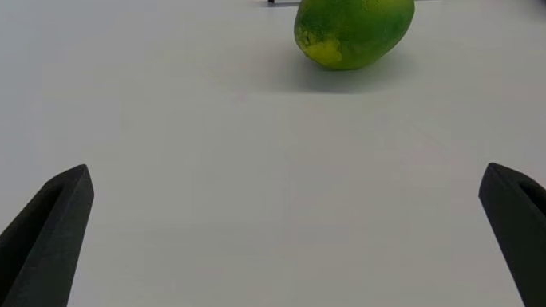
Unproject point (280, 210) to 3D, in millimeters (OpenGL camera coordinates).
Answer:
(3, -28, -248)

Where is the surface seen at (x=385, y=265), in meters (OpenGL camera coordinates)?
(0.048, -0.049, -0.222)

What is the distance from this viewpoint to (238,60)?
1.208ft

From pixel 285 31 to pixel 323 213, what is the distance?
19.7cm

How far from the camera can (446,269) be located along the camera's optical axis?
0.219 meters

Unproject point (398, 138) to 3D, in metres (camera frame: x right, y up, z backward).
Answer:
(0.070, 0.008, -0.295)

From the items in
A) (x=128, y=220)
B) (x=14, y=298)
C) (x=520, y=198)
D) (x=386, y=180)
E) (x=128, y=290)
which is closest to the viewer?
(x=14, y=298)

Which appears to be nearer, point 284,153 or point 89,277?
point 89,277

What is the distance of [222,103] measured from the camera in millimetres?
325

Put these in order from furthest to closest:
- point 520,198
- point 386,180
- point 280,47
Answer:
point 280,47, point 386,180, point 520,198

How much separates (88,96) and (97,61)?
0.045 meters

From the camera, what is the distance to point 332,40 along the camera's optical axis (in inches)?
12.52

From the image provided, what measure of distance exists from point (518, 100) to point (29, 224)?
30.6cm

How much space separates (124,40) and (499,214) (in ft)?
1.115

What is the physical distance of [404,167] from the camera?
0.899ft

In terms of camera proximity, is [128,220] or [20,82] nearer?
[128,220]

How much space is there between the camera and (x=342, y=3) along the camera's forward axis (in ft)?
1.025

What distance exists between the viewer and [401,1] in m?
0.327

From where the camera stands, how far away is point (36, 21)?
0.423m

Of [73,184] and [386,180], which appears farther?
[386,180]

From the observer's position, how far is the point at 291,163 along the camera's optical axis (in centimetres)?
27.7

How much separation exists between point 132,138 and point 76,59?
11.2cm
